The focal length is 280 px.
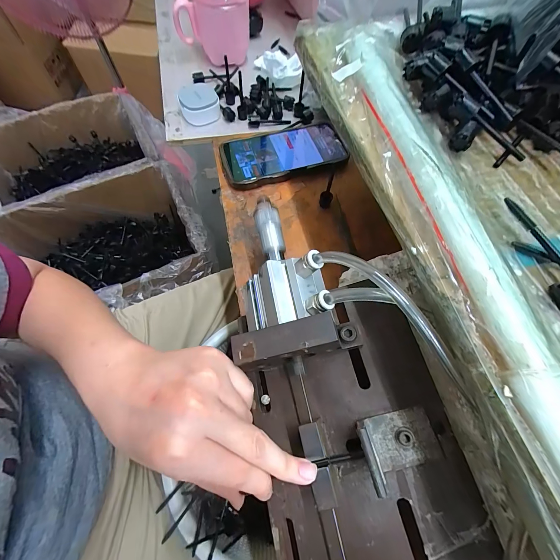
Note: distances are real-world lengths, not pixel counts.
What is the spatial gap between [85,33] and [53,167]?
0.37m

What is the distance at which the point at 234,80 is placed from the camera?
1.422 feet

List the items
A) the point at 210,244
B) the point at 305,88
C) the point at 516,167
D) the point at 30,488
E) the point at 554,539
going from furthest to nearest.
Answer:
the point at 210,244, the point at 305,88, the point at 30,488, the point at 516,167, the point at 554,539

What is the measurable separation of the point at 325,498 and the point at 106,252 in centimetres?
77.0

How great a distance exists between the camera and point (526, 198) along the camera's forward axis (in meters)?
0.19

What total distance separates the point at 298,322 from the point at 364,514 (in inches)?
5.71

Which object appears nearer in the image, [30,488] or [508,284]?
[508,284]

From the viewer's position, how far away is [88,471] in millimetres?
289

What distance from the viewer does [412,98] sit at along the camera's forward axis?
21.7 cm

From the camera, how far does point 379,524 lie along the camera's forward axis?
18.9 centimetres

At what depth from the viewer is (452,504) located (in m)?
0.18

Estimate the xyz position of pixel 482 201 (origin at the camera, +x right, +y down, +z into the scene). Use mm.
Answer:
(137, -53, 187)

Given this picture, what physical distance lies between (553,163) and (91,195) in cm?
84.5

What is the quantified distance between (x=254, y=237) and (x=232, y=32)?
39.7 cm

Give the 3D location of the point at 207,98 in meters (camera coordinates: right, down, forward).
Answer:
(-0.100, -0.251, 0.381)

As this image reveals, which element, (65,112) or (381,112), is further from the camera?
(65,112)

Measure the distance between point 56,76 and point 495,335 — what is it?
1.97 meters

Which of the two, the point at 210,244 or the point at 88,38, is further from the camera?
the point at 88,38

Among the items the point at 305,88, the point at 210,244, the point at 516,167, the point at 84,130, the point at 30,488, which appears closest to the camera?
the point at 516,167

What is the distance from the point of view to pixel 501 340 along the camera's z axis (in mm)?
135

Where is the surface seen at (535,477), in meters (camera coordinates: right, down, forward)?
(0.115, 0.089, 0.123)

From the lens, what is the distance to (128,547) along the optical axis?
12.61 inches

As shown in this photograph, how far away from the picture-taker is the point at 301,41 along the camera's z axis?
0.27 metres
